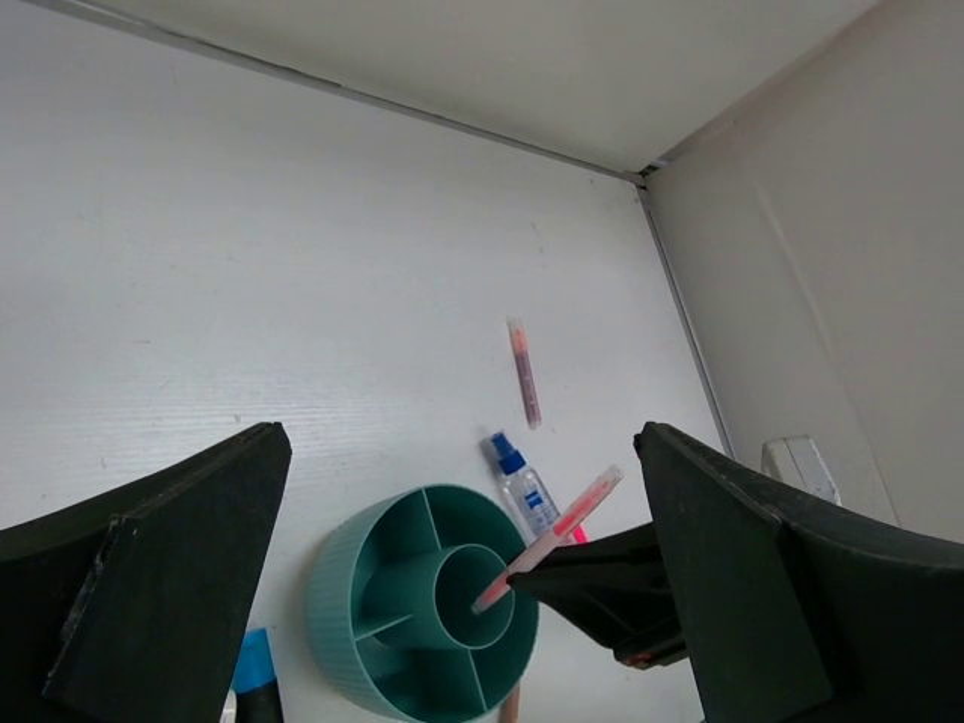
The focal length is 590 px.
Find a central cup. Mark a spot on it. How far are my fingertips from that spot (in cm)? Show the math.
Where the fingertips would meet: at (463, 434), depth ≈ 14.9 cm
Central cup: at (433, 588), depth ≈ 34.8 cm
Forward = object depth - fingertip depth = 34.8 - 14.9 = 19.9 cm
Right of the fingertips ≈ -2.6 cm
Down from the fingertips ≈ 11.3 cm
Total distance = sqrt(forward^2 + right^2 + down^2) = sqrt(19.9^2 + (-2.6)^2 + 11.3^2) = 23.0 cm
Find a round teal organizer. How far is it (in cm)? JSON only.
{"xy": [399, 643], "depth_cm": 38.9}
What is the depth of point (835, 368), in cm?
78.2
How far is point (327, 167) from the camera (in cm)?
56.1
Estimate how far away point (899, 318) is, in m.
0.725
